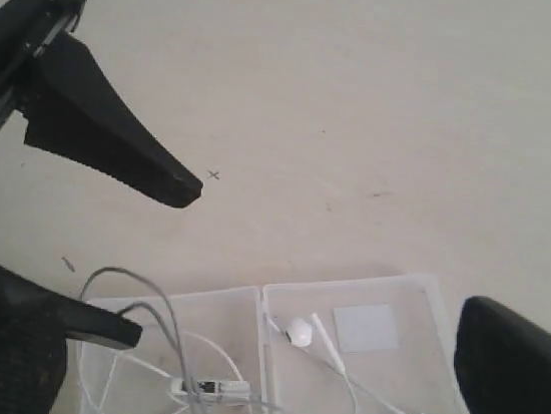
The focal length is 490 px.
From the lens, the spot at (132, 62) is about 397 mm away.
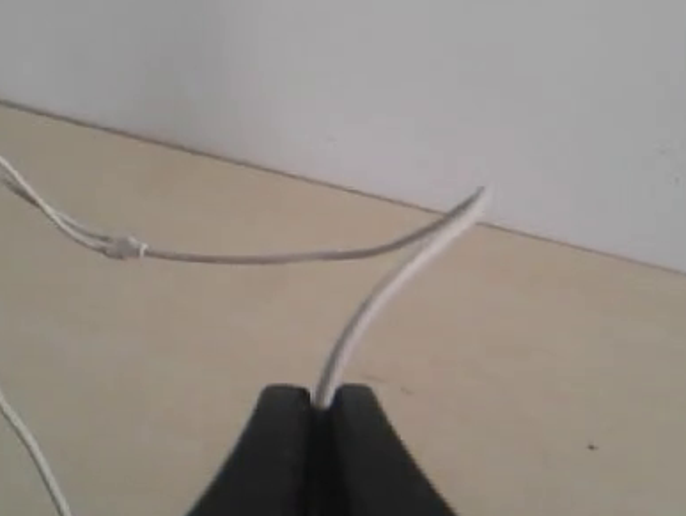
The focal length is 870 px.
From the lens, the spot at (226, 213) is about 573 mm away.
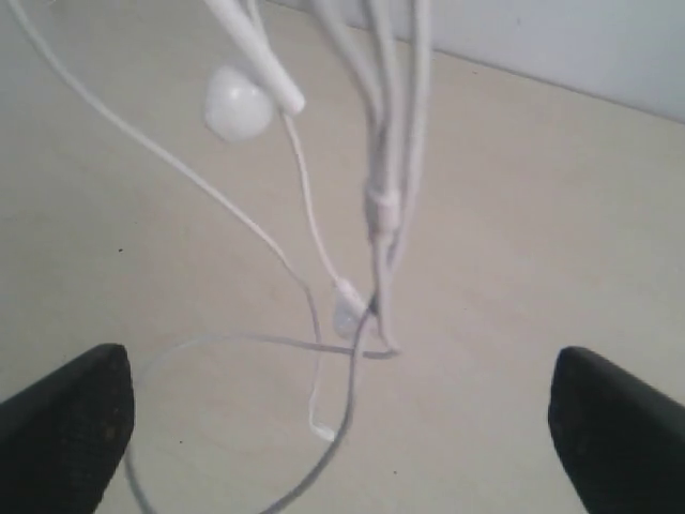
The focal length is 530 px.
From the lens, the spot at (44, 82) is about 579 mm away.
